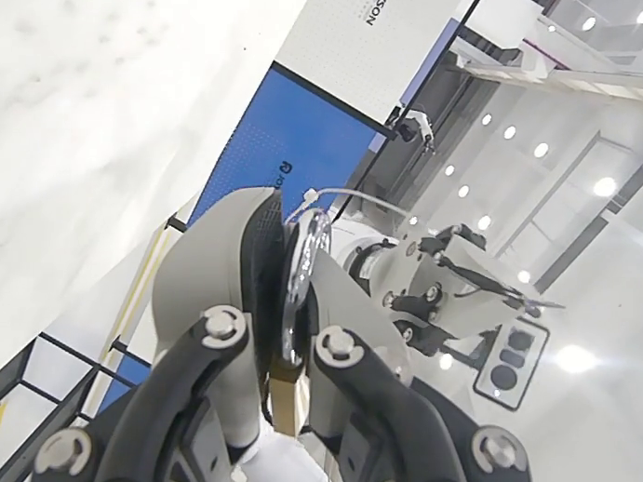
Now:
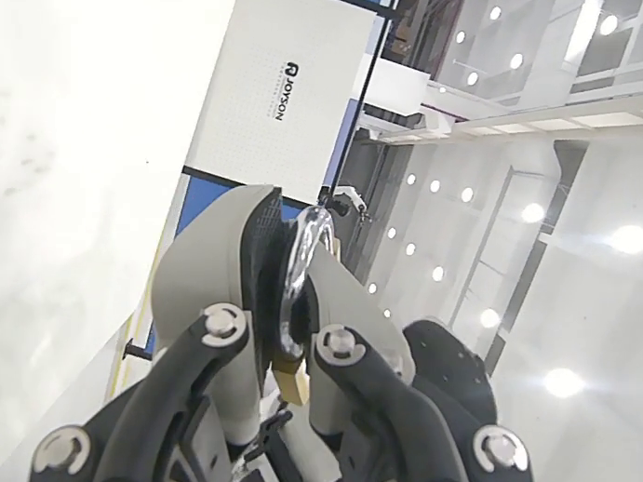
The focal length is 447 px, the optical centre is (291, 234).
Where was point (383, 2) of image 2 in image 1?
out of view
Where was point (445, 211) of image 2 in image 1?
[512, 161]
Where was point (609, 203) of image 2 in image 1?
out of view
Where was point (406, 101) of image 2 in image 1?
[508, 33]
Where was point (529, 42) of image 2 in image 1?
out of view
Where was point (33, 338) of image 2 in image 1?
[108, 210]
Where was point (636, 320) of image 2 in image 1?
out of view
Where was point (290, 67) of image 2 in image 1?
out of view
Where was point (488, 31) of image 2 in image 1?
out of view
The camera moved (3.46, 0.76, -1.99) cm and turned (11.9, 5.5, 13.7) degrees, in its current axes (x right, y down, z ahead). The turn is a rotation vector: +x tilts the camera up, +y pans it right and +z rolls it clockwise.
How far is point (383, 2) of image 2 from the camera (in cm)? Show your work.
Same point in image 1: out of view, so can't triangulate
Depth by eye ≈ 291.5 cm
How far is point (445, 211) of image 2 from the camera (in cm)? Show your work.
Same point in image 1: (512, 161)
Lens distortion: small
Corrected for the turn = (512, 161) rotated by (-11.9, -5.5, -13.7) degrees = (446, 213)
Shift in y = 213 - 211 = 2 px, too small to triangulate
Depth by eye ≈ 915.7 cm
